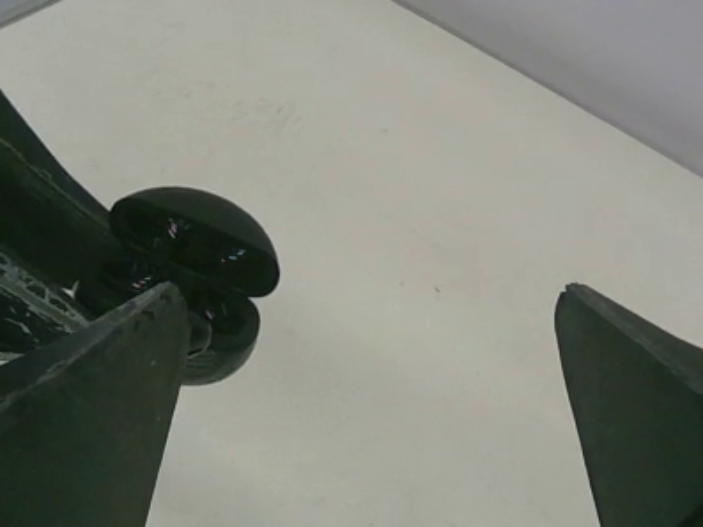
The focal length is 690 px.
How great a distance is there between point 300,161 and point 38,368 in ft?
1.692

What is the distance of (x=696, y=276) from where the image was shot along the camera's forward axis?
584mm

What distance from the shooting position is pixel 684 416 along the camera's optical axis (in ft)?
0.293

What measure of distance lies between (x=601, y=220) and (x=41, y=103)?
507mm

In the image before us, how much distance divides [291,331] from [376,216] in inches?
5.15

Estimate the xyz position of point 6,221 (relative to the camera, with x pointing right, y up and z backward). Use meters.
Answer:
(-0.093, 0.012, -0.189)

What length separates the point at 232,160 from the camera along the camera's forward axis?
59.5 cm

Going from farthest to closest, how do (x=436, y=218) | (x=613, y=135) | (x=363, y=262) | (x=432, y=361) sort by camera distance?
(x=613, y=135) > (x=436, y=218) > (x=363, y=262) > (x=432, y=361)

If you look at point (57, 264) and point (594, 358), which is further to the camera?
point (57, 264)

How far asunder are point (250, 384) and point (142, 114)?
27.9 centimetres

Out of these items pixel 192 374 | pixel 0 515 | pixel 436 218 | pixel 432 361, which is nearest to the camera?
pixel 0 515

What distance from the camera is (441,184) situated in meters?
0.609

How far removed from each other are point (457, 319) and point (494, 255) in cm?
7.4

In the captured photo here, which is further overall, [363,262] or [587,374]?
[363,262]

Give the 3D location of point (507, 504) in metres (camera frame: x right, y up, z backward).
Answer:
(0.102, -0.157, -0.455)

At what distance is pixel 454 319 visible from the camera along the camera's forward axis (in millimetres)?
531

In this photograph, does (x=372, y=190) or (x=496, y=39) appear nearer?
(x=372, y=190)

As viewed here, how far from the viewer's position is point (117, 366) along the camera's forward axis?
0.112 metres

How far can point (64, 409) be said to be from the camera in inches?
3.72

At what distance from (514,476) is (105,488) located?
1.314ft

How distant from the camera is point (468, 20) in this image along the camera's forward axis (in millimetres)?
743

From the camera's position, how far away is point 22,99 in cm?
60.6

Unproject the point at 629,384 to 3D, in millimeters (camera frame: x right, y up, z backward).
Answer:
(44, -19, -108)
